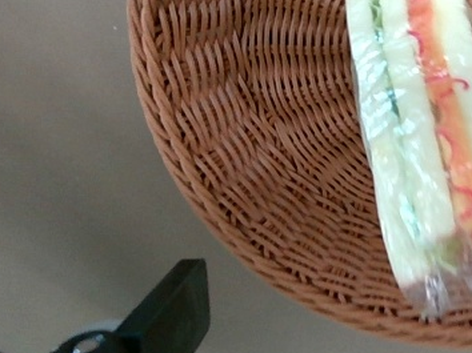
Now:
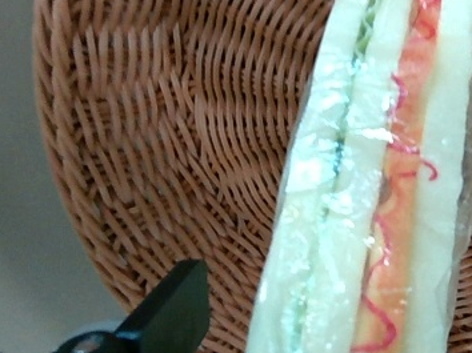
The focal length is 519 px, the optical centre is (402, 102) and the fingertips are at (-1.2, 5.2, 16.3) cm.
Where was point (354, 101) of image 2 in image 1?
[388, 61]
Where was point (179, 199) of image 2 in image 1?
[295, 205]
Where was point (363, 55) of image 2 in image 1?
[382, 28]
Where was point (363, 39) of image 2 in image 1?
[377, 17]
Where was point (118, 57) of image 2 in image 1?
[209, 116]
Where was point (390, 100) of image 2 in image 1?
[412, 47]
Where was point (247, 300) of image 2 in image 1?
[377, 260]
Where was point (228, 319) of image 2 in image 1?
[370, 279]
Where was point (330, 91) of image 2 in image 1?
[368, 63]
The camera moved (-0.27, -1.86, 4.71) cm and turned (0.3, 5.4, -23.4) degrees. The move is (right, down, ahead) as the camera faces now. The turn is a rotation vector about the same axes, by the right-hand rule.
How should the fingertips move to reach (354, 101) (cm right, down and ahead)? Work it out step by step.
Same point in image 1: (388, 61)
Lens distortion: small
Corrected for the turn = (388, 61) rotated by (-0.3, -5.4, 23.4) degrees = (357, 51)
Shift in y = 51 - 101 = -50 px
Pixels from centre = 51 - 102 = -51 px
Depth = (focal length * move down - pixels from centre * move ahead) / shift = (519 * (-1.86) - (-51) * 4.71) / (-50) = (-965.34 - (-240.21)) / (-50) = -725.13 / (-50) = 14.5 cm
Right of the camera = (x - centre x) * depth / focal length = (354 - 402) * 14.5 / 519 = -1.3 cm
Down from the camera = (y - centre y) * depth / focal length = (101 - 102) * 14.5 / 519 = 0.0 cm
Offset = (right, down, depth) - fingertips = (-1.3, 0.0, 14.5) - (-1.2, 5.2, 16.3) = (-0.1, -5.2, -1.8) cm
If I closed now, would that point be between the fingertips? no
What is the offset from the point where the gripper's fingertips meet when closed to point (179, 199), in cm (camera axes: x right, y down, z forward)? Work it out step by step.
Same point in image 1: (295, 205)
Lens distortion: small
Corrected for the turn = (295, 205) rotated by (-0.3, -5.4, 23.4) degrees = (210, 148)
Shift in y = 148 - 199 = -51 px
Pixels from centre = 148 - 102 = 46 px
Depth = (focal length * move down - pixels from centre * move ahead) / shift = (519 * (-1.86) - 46 * 4.71) / (-51) = (-965.34 - 216.66) / (-51) = -1182 / (-51) = 23.2 cm
Right of the camera = (x - centre x) * depth / focal length = (179 - 402) * 23.2 / 519 = -10.0 cm
Down from the camera = (y - centre y) * depth / focal length = (199 - 102) * 23.2 / 519 = 4.3 cm
Offset = (right, down, depth) - fingertips = (-10.0, 4.3, 23.2) - (-1.2, 5.2, 16.3) = (-8.8, -0.9, 6.9) cm
If I closed now, would that point be between the fingertips? no
